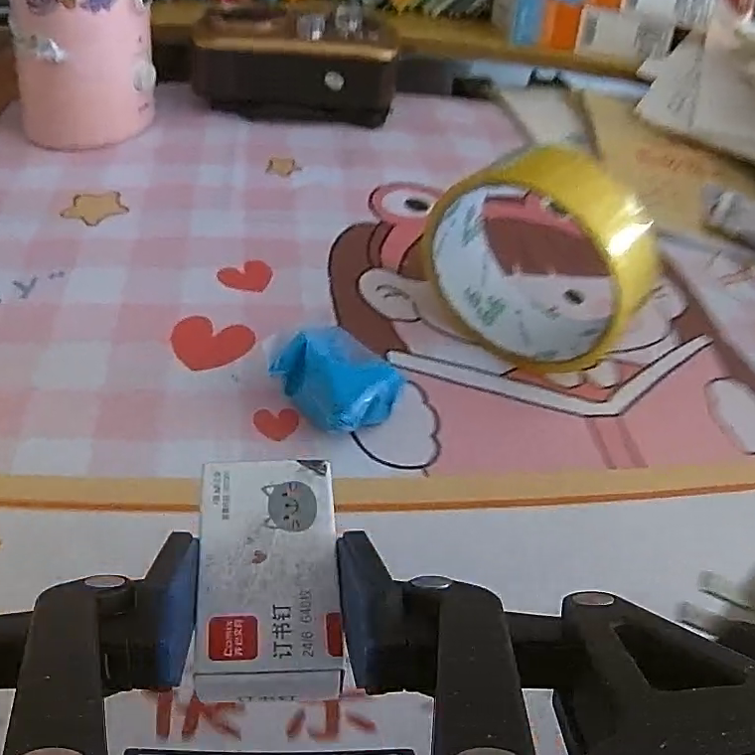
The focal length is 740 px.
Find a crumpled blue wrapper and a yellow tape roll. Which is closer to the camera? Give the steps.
Crumpled blue wrapper: pixel (333, 375), depth ≈ 25.1 cm
Yellow tape roll: pixel (543, 256), depth ≈ 35.5 cm
Comparison: 25.1 < 35.5
Closer to the camera: crumpled blue wrapper
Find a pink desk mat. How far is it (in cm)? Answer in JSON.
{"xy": [91, 302], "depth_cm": 31.4}
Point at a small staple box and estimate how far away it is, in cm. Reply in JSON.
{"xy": [266, 568], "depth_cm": 13.2}
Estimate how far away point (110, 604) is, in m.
0.098
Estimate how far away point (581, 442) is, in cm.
26.4
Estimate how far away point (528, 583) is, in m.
0.218
